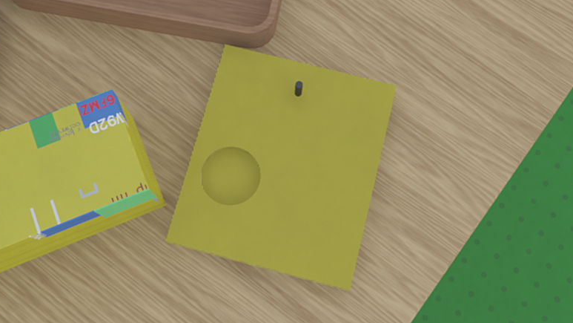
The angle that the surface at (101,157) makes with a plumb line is 90°.
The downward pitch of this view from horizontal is 76°.
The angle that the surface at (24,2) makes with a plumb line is 0°.
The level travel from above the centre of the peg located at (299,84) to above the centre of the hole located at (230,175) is 9 cm.
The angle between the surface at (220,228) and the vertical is 90°.
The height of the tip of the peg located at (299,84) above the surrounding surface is 2 cm.
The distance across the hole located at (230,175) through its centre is 5 cm.
